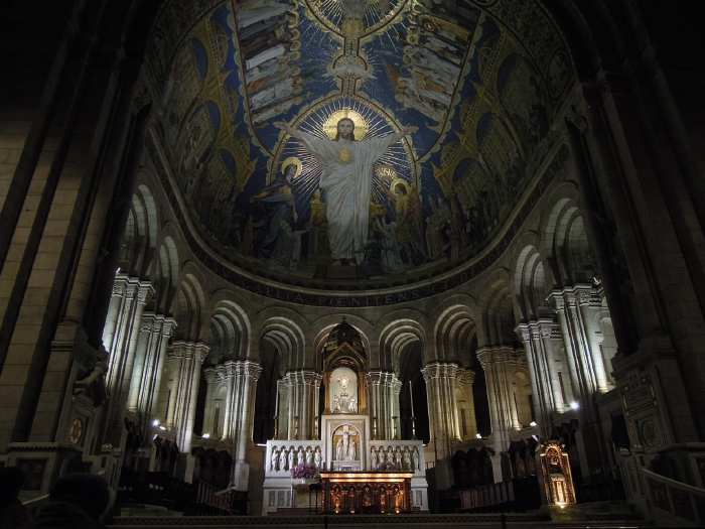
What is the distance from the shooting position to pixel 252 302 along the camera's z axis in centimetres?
2331

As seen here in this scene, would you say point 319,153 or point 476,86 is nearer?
point 476,86

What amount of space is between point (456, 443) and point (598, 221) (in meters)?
12.2

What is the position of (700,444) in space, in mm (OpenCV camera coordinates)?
(5638, 2921, 8453)

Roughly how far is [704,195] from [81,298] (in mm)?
12540

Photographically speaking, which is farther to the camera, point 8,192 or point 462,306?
point 462,306

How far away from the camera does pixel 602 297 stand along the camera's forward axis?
54.5 feet

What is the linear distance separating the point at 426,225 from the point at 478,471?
36.3 ft

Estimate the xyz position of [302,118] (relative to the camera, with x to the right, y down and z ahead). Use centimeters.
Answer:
(-222, -650, 2323)

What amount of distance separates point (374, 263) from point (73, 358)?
58.3ft

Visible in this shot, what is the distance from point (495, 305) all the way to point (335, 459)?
9.03 meters

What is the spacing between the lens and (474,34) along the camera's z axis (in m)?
18.3

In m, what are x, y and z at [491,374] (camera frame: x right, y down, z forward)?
(5.66, 4.45, 21.16)

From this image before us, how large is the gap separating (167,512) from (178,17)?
1344 centimetres

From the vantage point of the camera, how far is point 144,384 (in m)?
17.1

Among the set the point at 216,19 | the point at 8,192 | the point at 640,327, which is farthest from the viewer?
the point at 216,19

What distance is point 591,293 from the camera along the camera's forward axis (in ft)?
54.4

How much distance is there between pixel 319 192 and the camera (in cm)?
2502

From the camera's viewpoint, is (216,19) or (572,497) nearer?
(572,497)

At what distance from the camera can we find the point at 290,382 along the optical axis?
76.3 ft

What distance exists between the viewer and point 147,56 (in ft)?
46.0

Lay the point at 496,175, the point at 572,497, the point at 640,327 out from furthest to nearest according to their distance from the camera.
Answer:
the point at 496,175 > the point at 572,497 > the point at 640,327

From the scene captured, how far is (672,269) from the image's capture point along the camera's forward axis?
414 inches
